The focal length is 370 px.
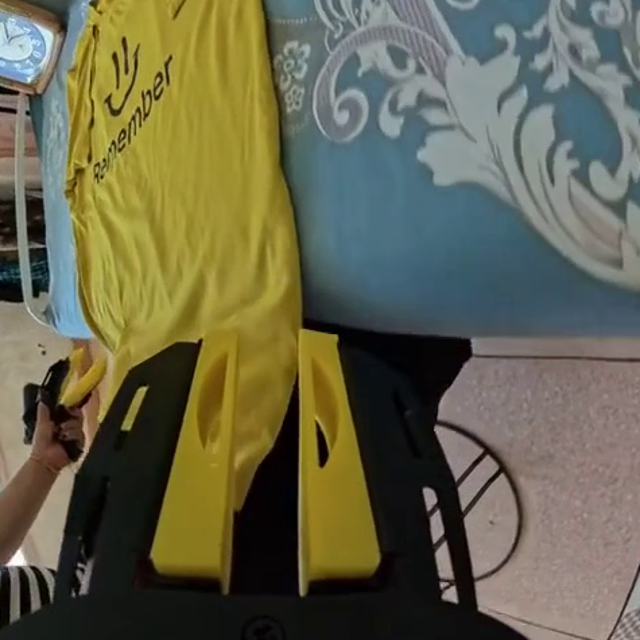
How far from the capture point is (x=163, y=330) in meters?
0.435

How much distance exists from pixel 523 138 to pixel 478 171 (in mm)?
29

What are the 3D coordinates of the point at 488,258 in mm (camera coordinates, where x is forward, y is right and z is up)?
(185, 87, 32)

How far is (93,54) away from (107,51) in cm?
11.2

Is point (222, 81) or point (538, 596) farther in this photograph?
point (538, 596)

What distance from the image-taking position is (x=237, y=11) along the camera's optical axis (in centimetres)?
28.9

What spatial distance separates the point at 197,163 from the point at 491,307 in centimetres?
31.2

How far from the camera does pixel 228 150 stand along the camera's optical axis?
31.8 cm

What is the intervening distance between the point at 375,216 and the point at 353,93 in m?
0.085

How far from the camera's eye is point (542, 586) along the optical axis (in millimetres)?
699

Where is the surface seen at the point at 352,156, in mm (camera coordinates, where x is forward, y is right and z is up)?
(231, 23, 104)

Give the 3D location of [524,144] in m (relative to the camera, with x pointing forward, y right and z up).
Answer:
(0.157, 0.099, 0.083)

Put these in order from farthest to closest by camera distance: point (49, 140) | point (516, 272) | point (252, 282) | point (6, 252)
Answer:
point (6, 252)
point (49, 140)
point (252, 282)
point (516, 272)

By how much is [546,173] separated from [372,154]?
0.341ft

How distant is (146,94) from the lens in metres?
0.446

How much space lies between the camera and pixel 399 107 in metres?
0.202

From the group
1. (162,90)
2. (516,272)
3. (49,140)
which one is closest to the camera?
(516,272)

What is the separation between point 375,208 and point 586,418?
704mm

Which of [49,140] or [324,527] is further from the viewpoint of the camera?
[49,140]

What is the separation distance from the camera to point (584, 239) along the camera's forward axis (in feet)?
0.486

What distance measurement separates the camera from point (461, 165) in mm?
182

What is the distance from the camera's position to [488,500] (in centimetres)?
80.2

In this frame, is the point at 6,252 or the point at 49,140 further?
the point at 6,252
